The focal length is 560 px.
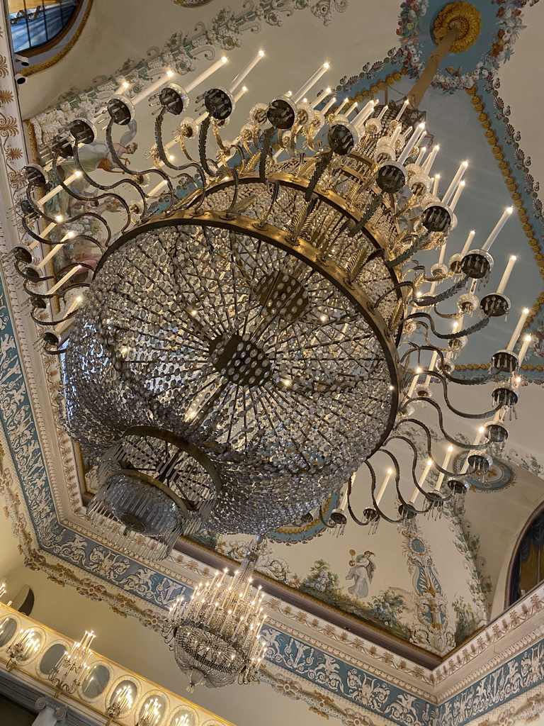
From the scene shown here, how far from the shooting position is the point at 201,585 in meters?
5.48

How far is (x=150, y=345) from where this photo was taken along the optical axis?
7.63 feet

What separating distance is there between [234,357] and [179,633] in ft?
12.5

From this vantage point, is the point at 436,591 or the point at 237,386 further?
the point at 436,591

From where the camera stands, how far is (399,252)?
2.86 meters

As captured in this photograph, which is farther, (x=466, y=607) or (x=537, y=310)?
(x=466, y=607)

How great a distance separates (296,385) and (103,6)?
11.2 feet

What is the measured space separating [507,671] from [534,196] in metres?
4.39

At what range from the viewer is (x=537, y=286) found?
4.94 metres

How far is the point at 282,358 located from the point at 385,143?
1.25 meters

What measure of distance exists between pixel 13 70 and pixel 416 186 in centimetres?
299

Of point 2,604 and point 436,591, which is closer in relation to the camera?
point 2,604

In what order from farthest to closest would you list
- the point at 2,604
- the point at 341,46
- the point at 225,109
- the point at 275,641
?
the point at 275,641 > the point at 2,604 > the point at 341,46 > the point at 225,109

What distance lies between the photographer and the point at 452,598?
689cm

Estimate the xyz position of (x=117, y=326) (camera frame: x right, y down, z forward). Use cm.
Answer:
(-65, -15, 236)

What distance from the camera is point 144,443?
8.00ft

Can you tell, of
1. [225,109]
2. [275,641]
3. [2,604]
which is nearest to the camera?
[225,109]

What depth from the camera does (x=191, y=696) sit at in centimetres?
628

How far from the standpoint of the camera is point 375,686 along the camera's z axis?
22.3 feet

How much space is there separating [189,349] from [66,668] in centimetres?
474

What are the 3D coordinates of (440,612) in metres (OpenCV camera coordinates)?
(2.13, 3.15, 7.05)

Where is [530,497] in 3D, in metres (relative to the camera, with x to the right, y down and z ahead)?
(2.82, 1.46, 6.10)

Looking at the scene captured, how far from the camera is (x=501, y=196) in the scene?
4.84m
